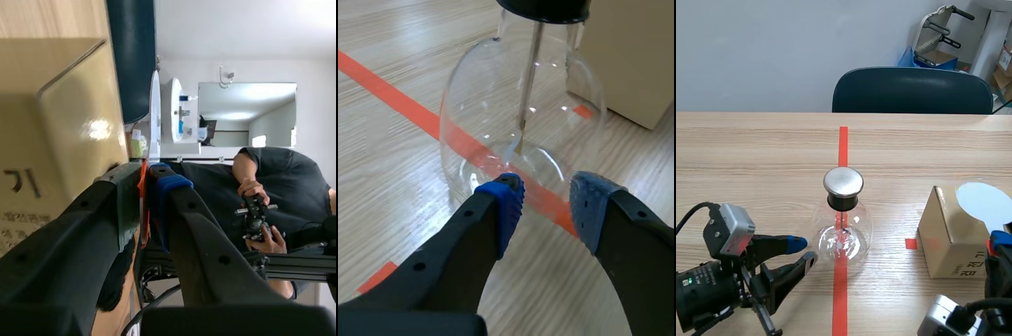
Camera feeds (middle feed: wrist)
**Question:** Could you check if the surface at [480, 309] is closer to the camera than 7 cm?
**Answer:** no

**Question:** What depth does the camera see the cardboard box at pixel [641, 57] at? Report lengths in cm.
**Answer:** Somewhere near 22.1 cm.

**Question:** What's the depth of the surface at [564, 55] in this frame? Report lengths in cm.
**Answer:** Estimated at 11.7 cm.

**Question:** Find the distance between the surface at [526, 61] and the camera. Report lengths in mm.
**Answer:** That's 114 mm.

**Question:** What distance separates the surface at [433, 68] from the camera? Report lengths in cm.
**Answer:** Maybe 29.4 cm.

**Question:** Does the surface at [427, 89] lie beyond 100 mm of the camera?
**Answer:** yes

